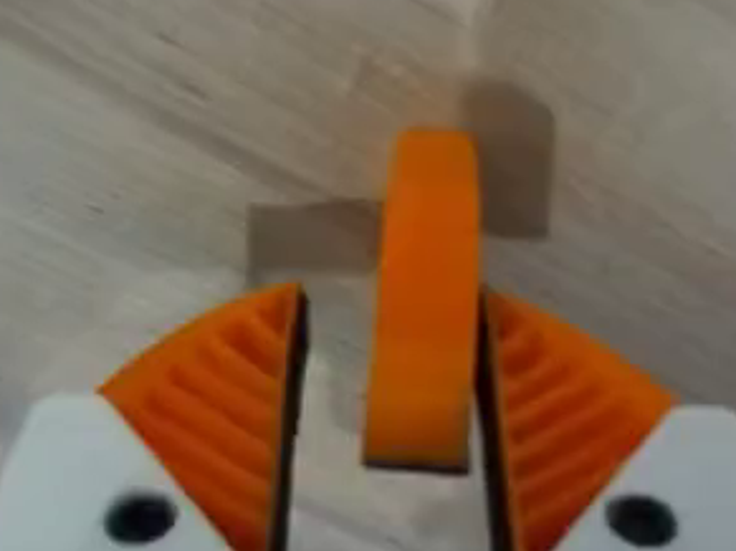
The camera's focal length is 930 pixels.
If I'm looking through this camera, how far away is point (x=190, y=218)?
About 0.250 metres
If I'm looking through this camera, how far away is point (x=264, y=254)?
About 0.253 metres
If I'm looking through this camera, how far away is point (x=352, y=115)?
About 0.236 metres
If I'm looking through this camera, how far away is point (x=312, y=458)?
About 0.278 metres
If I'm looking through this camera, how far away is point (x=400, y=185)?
About 0.191 metres
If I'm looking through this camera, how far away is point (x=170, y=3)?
About 0.228 metres
